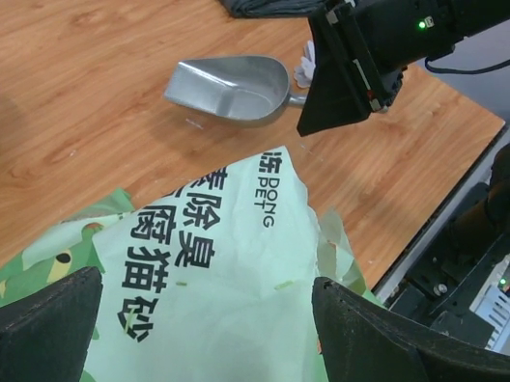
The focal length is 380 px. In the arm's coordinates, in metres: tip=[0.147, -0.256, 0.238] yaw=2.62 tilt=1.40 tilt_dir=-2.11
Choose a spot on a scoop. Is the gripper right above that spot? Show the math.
Scoop: at (240, 89)
Going straight down, the gripper lands at: (191, 330)
Gap right in the image ≈ 0.046 m
Gap up in the image ≈ 0.297 m
Image right, in the arm's axes = (cos(yaw), sin(yaw)) = (cos(2.62), sin(2.62)) = (-0.867, 0.498)
Image up, in the arm's axes = (-sin(yaw), cos(yaw)) = (-0.498, -0.867)
Move = gap right × image right + gap up × image up = 0.046 × (-0.867, 0.498) + 0.297 × (-0.498, -0.867) = (-0.188, -0.235) m
New position = tip + move = (0.147, -0.256) + (-0.188, -0.235) = (-0.041, -0.491) m
Length of the move = √((-0.188)² + (-0.235)²) = 0.301 m
Lined up (within 0.02 m)? 0.301 ≥ 0.02, so no
